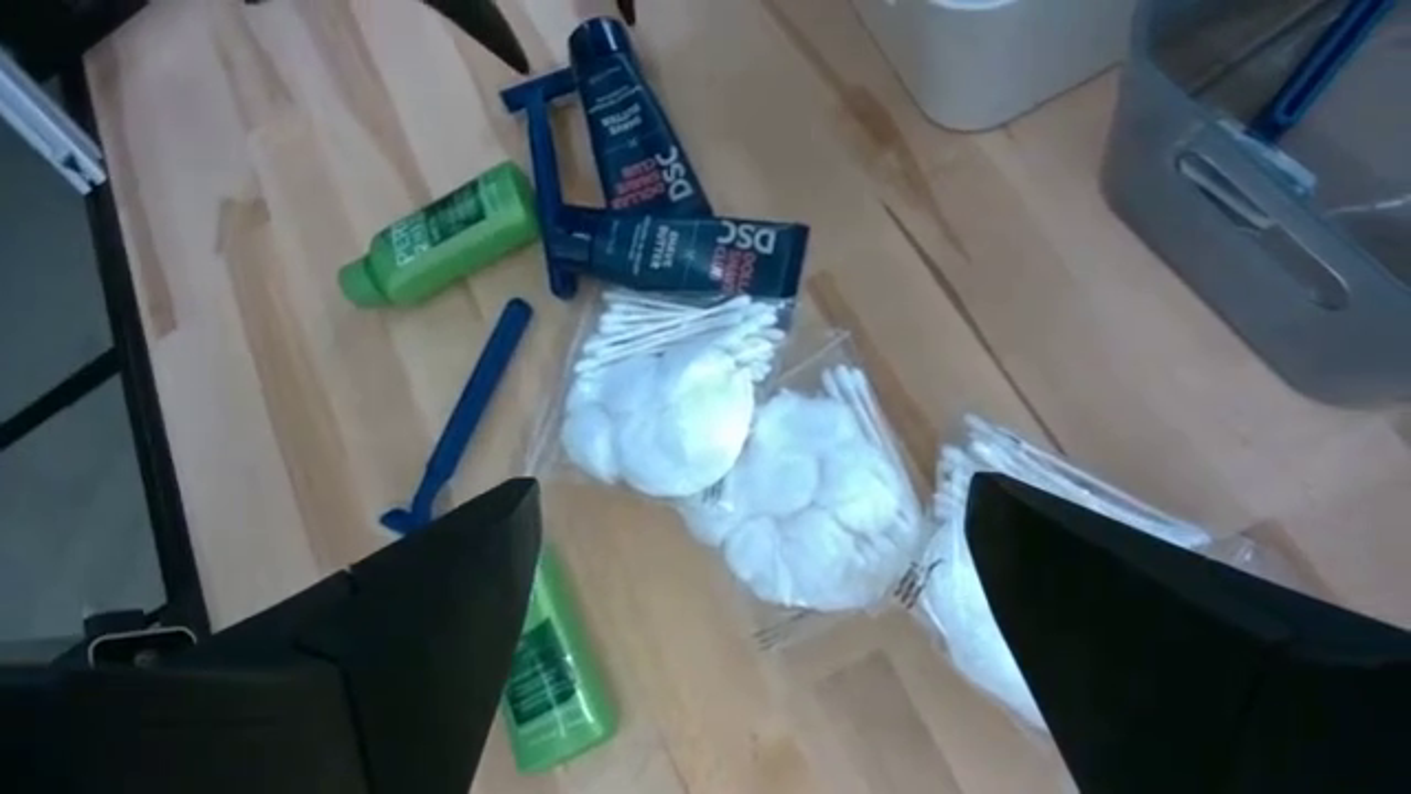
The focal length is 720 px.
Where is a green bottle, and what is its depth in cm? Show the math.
Pixel: (477, 223)
Opposite edges: (421, 210), (458, 278)
Apparent span = sqrt((458 - 421)^2 + (278 - 210)^2) = 77 px
Real span: about 3.4 cm
Depth = focal length * real span / apparent span = 720 * 3.4 / 77 = 31.8 cm
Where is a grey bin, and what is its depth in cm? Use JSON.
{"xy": [1290, 254], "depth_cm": 19.0}
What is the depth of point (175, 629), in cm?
31.9
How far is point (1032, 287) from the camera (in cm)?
26.7
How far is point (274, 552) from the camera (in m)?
0.336
